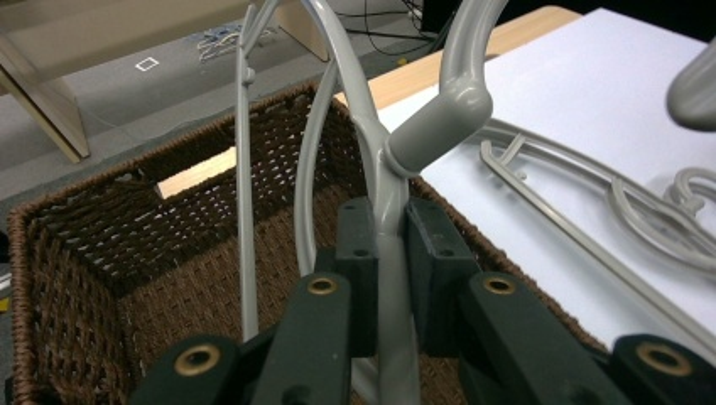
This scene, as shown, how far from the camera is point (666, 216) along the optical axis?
1.128 ft

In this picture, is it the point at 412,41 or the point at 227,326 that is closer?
the point at 227,326

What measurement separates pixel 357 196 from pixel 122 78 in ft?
6.534

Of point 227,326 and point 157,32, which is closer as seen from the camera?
point 227,326

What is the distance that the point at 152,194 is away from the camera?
0.311 meters

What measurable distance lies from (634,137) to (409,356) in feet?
1.633

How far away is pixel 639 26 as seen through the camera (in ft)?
2.050

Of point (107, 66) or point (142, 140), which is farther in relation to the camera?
point (107, 66)

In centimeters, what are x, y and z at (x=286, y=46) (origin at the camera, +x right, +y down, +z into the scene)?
(-38.5, -85.5, 200.2)

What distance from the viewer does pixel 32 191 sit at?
1.363 m

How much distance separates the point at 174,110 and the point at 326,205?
5.090 ft

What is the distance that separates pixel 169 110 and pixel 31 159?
0.565 metres

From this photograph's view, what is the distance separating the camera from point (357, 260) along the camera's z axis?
77 millimetres

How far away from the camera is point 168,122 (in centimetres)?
160.4

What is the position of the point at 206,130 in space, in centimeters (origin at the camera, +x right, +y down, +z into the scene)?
(-12.6, -6.0, 30.9)

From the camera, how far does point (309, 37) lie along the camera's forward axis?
6.153 ft

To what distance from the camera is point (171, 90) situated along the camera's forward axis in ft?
5.800

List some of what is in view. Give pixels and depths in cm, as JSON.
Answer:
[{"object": "basket", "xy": [86, 253], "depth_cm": 30.7}]
